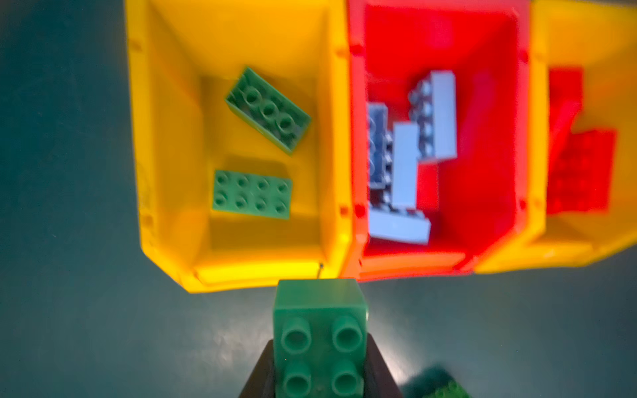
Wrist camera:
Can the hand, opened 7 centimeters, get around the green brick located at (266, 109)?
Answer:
yes
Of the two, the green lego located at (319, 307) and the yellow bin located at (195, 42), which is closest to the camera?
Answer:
green lego
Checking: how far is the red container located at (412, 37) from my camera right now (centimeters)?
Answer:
16.0
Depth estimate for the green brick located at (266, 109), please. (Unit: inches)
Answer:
7.4
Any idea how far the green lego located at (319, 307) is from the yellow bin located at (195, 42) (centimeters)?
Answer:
18.6
